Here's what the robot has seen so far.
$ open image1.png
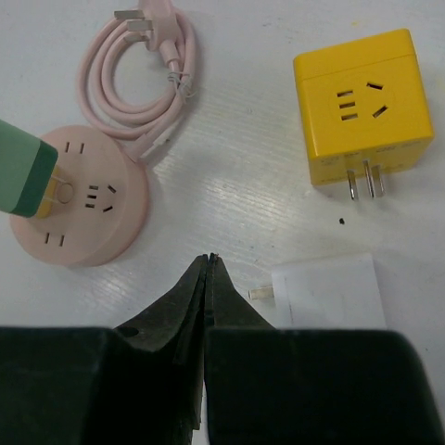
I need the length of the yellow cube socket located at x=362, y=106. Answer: 87mm
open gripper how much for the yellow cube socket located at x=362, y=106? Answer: 58mm
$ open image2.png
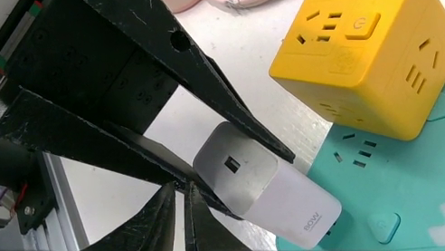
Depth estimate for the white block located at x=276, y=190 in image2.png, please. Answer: 150mm
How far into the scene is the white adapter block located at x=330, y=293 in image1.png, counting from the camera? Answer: 194mm
